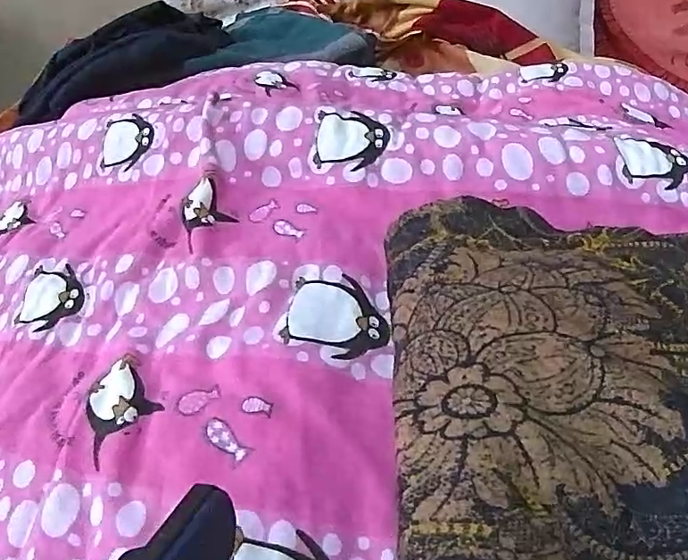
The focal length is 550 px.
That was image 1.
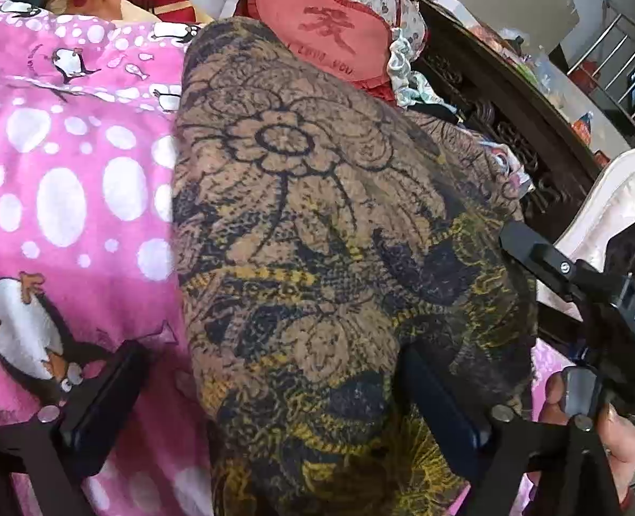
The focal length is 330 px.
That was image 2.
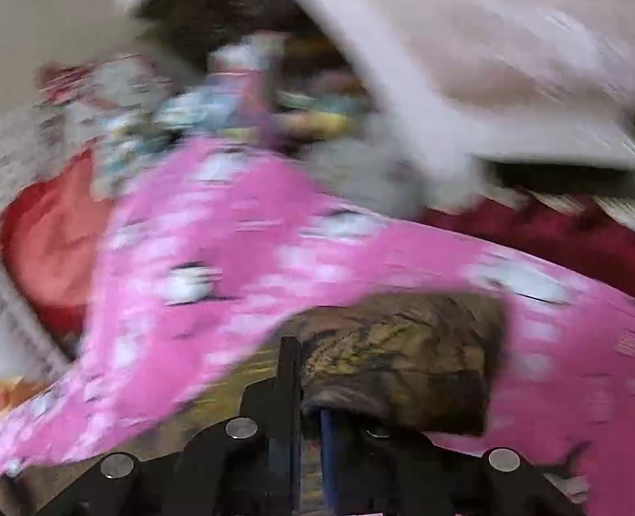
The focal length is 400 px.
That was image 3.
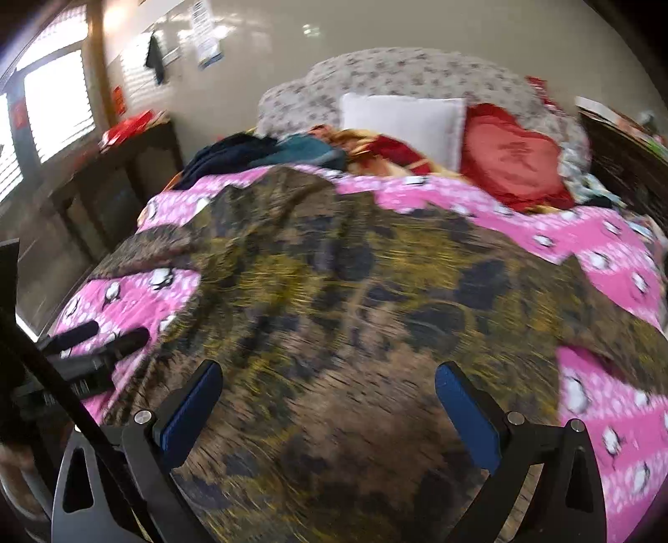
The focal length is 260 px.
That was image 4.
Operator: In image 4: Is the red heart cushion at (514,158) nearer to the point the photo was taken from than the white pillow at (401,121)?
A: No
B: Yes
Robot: B
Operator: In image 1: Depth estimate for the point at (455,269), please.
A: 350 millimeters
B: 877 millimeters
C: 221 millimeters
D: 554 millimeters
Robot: C
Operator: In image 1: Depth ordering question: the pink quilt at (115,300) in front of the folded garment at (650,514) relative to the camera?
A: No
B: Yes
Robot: A
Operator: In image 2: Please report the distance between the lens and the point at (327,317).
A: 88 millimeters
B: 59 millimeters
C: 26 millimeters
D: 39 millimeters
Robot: A
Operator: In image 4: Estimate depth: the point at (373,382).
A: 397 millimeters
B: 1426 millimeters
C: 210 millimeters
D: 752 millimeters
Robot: C
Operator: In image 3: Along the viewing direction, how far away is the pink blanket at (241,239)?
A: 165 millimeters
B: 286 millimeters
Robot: B
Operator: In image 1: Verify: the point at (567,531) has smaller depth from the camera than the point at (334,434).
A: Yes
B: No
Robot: A
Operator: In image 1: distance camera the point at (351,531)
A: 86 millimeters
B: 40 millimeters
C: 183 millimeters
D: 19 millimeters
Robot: C
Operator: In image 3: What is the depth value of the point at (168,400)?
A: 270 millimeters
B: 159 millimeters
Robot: A
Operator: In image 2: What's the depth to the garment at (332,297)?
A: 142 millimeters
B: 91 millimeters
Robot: B
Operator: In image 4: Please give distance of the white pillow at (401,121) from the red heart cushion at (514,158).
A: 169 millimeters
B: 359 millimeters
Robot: B
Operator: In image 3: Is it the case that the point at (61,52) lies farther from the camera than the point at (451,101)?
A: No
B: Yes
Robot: B
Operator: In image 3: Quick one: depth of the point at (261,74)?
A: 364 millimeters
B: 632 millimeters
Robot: A
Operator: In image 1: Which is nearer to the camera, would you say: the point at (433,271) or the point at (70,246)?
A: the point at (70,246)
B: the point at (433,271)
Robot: B
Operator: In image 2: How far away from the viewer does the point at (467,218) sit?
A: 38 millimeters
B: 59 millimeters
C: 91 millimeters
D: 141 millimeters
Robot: D
